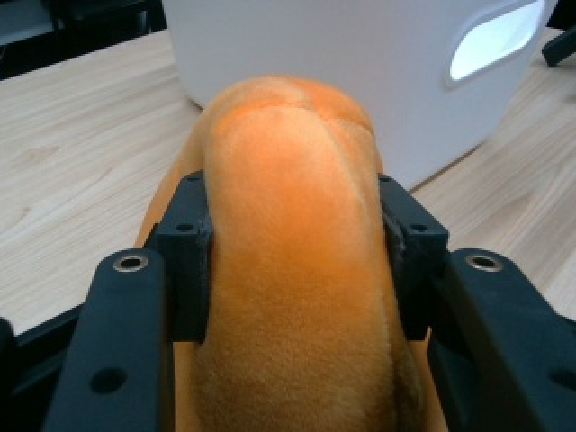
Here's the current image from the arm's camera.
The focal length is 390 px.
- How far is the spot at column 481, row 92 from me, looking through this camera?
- 10 in.
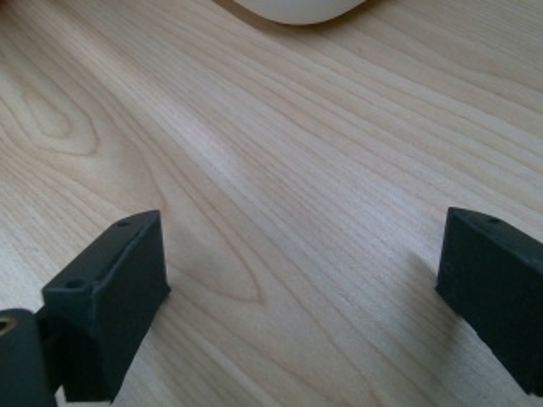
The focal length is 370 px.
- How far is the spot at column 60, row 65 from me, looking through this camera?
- 6 in.
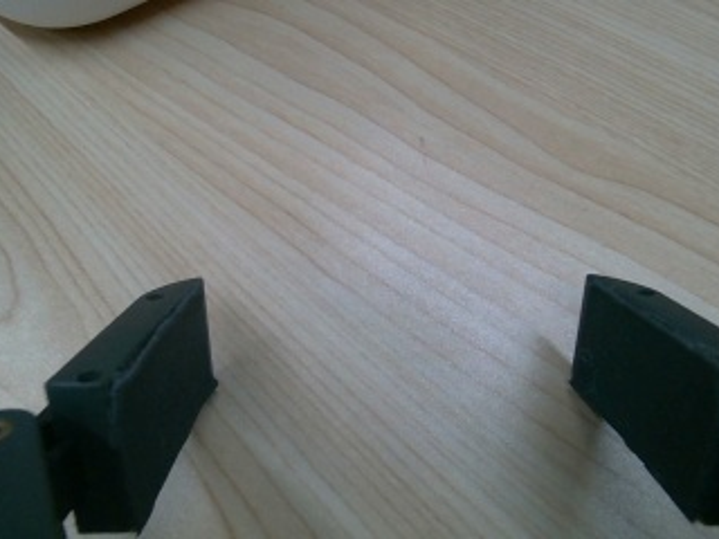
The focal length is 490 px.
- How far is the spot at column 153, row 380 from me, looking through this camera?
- 3 in.
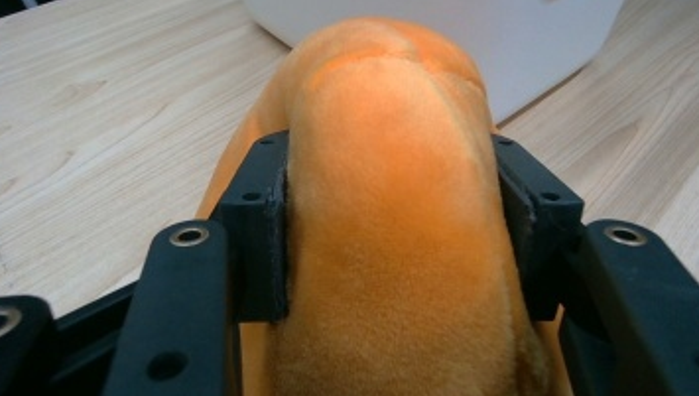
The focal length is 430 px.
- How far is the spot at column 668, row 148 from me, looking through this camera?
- 9 in.
